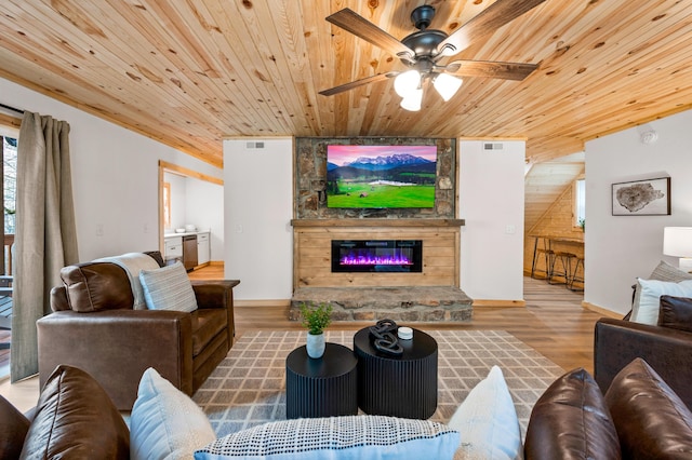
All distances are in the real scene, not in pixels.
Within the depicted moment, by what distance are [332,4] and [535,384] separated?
2.89 meters

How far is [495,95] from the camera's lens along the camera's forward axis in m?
2.65

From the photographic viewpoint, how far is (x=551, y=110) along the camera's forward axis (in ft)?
9.95

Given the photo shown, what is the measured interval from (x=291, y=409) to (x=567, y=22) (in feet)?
9.11

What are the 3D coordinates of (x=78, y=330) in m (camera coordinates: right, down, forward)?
(-1.71, 0.65, 1.80)

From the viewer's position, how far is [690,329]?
1.55m

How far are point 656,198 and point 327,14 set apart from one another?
4051 mm

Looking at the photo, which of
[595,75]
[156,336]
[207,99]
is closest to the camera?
[156,336]

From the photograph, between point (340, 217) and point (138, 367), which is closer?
point (138, 367)

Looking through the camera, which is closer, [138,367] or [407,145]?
[138,367]

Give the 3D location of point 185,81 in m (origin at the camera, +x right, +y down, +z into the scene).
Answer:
(-1.36, -1.26, 2.37)

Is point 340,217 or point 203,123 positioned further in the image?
point 340,217

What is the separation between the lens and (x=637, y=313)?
1.77 meters

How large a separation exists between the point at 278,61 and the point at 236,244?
8.85ft

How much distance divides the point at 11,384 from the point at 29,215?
4.30ft

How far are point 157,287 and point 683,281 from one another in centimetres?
354

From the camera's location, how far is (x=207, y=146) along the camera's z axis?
4.51 m

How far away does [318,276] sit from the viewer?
4047mm

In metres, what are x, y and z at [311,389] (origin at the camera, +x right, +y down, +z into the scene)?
(-0.19, 0.88, 1.54)

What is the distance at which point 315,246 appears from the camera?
4.04 m

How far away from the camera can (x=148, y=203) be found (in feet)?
12.5

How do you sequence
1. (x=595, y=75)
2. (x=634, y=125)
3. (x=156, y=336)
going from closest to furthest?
(x=156, y=336), (x=595, y=75), (x=634, y=125)

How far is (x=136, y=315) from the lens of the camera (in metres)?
1.82
